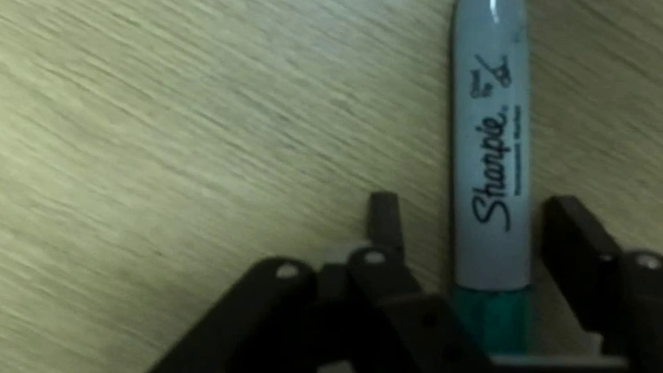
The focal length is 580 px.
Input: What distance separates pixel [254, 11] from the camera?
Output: 163 mm
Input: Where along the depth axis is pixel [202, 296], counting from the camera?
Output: 178 mm
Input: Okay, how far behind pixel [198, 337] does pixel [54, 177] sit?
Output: 75 mm
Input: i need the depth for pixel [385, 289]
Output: 113 mm
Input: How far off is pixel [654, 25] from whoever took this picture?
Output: 157 mm
